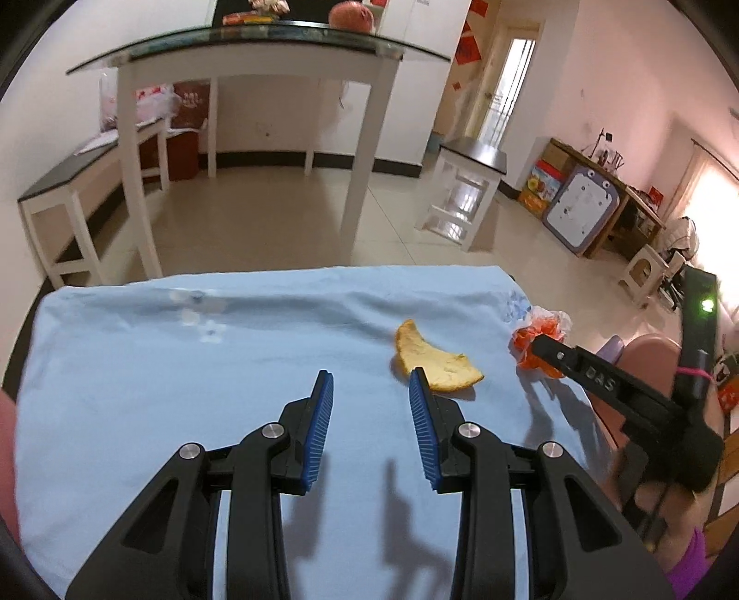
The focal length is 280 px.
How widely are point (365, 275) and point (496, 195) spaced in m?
2.532

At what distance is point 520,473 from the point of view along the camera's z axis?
0.205ft

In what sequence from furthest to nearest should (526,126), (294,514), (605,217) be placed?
(526,126), (605,217), (294,514)

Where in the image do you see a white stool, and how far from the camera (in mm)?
[467, 194], 1887 mm

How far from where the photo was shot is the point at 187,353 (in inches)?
6.73

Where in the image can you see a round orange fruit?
[350, 16]

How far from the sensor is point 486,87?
235.7 cm

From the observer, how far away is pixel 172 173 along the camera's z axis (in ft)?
4.124

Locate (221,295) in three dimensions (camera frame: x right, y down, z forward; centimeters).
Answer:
(-11.2, -0.6, 19.4)

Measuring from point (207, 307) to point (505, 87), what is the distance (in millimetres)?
3511

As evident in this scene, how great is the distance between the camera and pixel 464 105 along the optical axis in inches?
104.49

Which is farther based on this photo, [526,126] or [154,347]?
[526,126]

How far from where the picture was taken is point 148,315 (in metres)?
0.173

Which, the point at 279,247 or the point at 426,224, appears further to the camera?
the point at 426,224

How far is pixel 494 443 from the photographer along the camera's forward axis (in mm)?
69

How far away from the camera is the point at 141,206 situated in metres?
0.531

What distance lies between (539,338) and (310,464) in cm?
20.1

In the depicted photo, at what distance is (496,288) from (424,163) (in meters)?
2.407

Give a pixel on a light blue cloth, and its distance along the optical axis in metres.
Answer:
[184,393], 0.152 metres

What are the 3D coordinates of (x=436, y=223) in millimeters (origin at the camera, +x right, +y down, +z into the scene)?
(358, -435, 1477)
